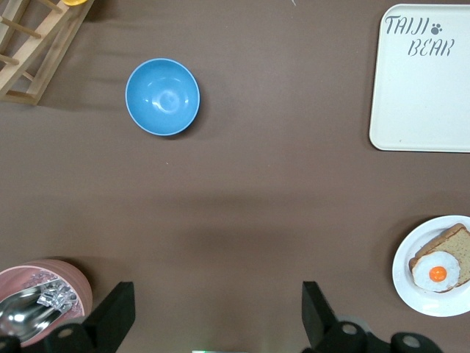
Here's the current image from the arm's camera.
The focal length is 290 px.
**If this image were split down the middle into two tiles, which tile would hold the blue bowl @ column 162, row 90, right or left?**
left

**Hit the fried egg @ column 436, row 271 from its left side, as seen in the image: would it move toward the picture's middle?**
no

